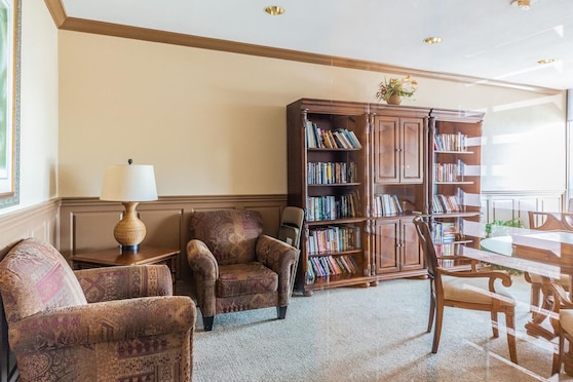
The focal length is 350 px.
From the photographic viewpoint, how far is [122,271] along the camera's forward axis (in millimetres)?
2129

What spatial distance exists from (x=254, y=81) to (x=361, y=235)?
80.4 inches

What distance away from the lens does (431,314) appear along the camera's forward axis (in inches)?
107

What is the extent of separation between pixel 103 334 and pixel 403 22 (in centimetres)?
318

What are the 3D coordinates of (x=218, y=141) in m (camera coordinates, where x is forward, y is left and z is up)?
(3.54, 0.69, 0.50)

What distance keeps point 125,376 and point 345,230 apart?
2782 mm

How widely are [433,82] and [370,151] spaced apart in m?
1.56

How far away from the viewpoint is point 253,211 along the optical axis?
3552 mm

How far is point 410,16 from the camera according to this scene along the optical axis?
9.79 feet

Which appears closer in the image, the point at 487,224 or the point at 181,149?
the point at 181,149

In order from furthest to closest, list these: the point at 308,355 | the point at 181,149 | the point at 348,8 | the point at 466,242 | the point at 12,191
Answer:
the point at 466,242
the point at 181,149
the point at 348,8
the point at 308,355
the point at 12,191

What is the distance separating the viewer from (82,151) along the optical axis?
3077 mm

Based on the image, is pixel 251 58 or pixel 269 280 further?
pixel 251 58

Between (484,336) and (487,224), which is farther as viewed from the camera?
(487,224)

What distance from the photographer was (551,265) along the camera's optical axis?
267 centimetres

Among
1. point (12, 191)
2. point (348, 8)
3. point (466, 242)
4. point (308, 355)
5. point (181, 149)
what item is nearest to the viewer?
point (12, 191)

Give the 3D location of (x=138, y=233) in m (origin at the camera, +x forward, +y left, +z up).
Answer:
(2.83, 1.21, -0.35)

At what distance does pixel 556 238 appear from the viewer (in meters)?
3.01

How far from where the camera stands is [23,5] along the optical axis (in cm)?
190

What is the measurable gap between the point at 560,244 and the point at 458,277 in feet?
2.89

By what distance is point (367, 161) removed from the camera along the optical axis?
3.85 m

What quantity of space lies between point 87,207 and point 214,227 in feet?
3.69

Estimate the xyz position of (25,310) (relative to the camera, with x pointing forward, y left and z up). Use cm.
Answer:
(137, 104, -47)
